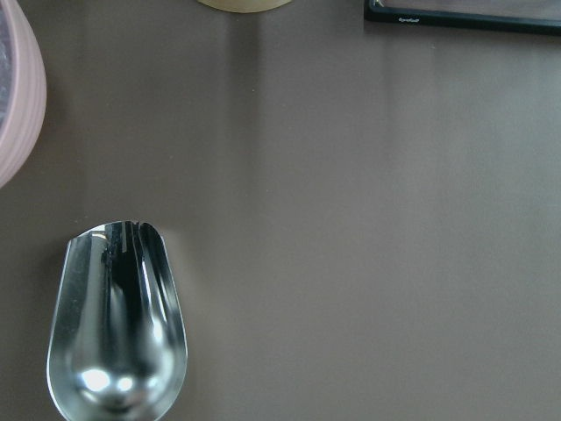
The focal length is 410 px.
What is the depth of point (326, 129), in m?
0.322
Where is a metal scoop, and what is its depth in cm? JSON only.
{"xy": [117, 357], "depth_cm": 29.1}
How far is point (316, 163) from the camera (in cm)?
32.2
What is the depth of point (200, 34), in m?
0.316
